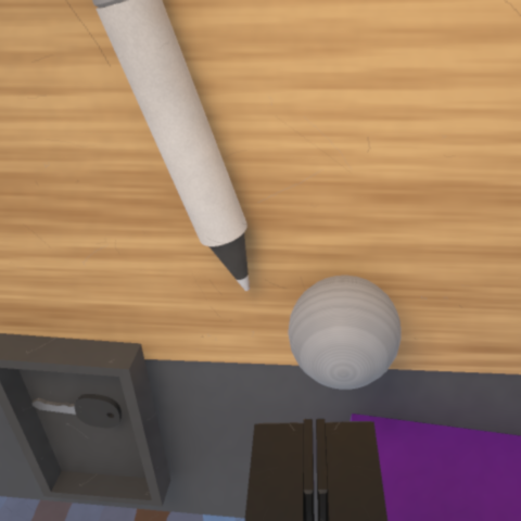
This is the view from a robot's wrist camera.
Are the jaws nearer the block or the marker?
The marker

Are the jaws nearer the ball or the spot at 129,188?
The ball

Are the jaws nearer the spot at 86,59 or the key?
The spot at 86,59

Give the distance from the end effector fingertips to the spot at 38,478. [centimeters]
23.5 centimetres

